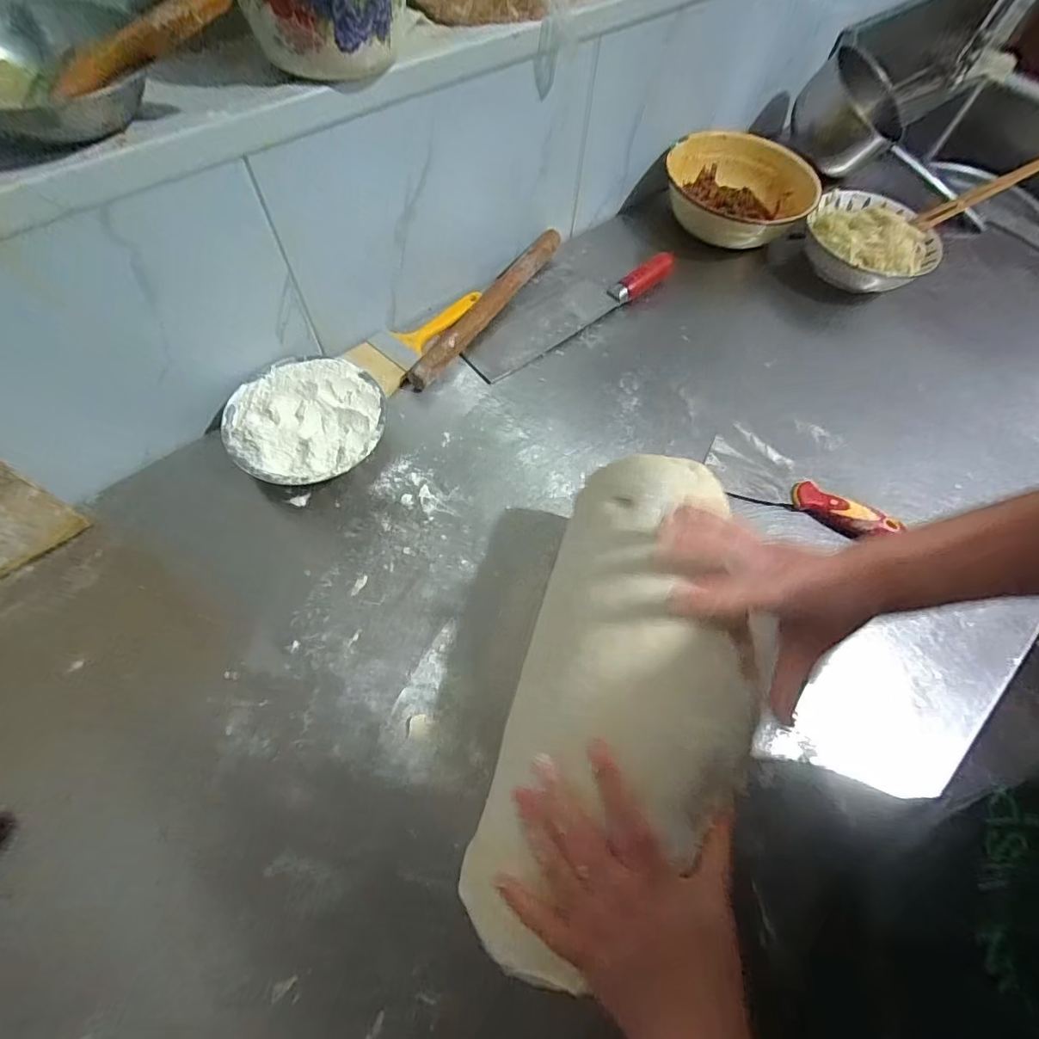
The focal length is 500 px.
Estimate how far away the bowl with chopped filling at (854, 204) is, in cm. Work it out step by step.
Edge pixels: (803, 246), (943, 246)
Actual size ~ 19.5 cm
Size in the image = 943 - 803 = 140 px
Distance = focal length * actual size / size in the image = 500 * 19.5 / 140 = 69.6 cm
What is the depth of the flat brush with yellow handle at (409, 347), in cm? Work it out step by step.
Edge pixels: (480, 292), (384, 395)
Actual size ~ 16.7 cm
Size in the image = sqrt((480 - 384)**2 + (395 - 292)**2) = 141 px
Distance = focal length * actual size / size in the image = 500 * 16.7 / 141 = 59.2 cm
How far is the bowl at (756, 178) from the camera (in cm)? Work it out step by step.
Edge pixels: (668, 190), (822, 190)
Actual size ~ 22.2 cm
Size in the image = 822 - 668 = 154 px
Distance = focal length * actual size / size in the image = 500 * 22.2 / 154 = 72.1 cm
